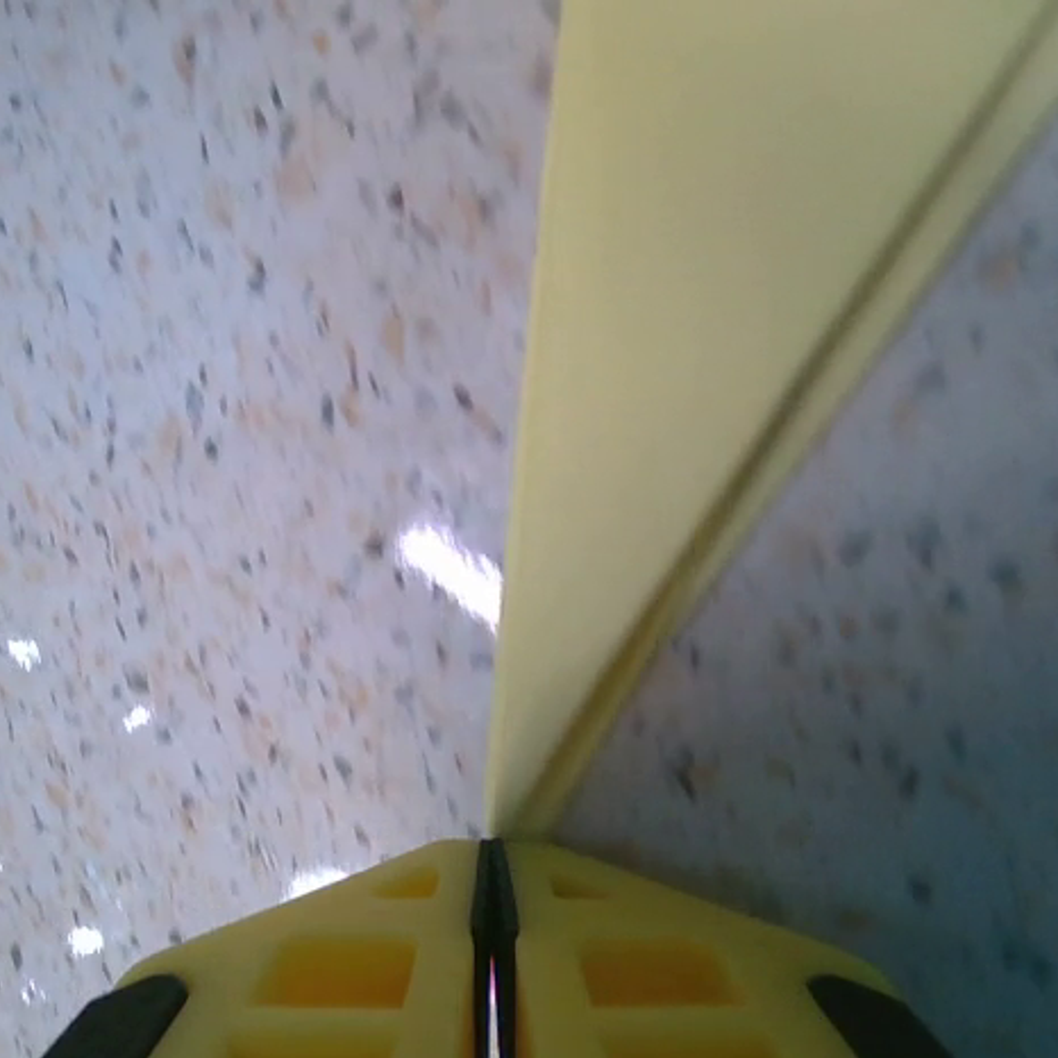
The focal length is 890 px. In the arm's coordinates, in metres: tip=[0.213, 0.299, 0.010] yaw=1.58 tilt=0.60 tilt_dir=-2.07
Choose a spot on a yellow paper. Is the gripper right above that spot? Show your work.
Yellow paper: pixel (766, 169)
Where the gripper would land: (506, 872)
Gap right in the image ≈ 0.026 m
Gap up in the image ≈ 0.068 m
Image right, in the arm's axes = (cos(yaw), sin(yaw)) = (cos(1.58), sin(1.58)) = (-0.009, 1.000)
Image up, in the arm's axes = (-sin(yaw), cos(yaw)) = (-1.000, -0.009)
Move = gap right × image right + gap up × image up = 0.026 × (-0.009, 1.000) + 0.068 × (-1.000, -0.009) = (-0.068, 0.025) m
New position = tip + move = (0.213, 0.299) + (-0.068, 0.025) = (0.145, 0.324) m
Distance to move = √((-0.068)² + 0.025²) = 0.072 m
Lined up (within 0.02 m)? 0.072 ≥ 0.02, so no
